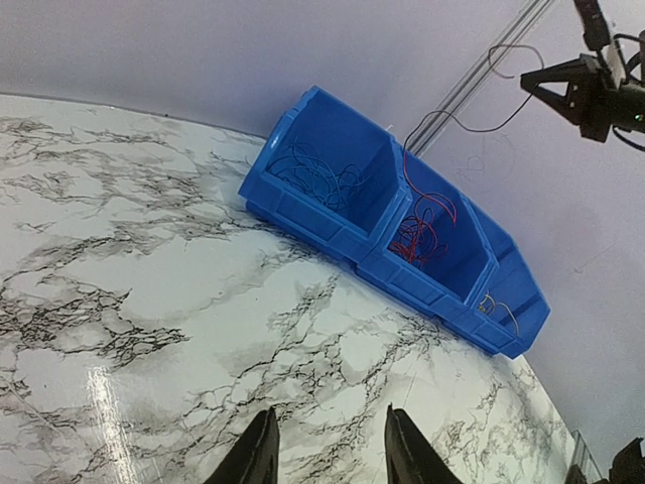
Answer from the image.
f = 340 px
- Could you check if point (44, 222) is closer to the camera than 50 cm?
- yes
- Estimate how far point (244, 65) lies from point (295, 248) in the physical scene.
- 28.3 cm
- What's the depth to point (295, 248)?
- 37.7 cm
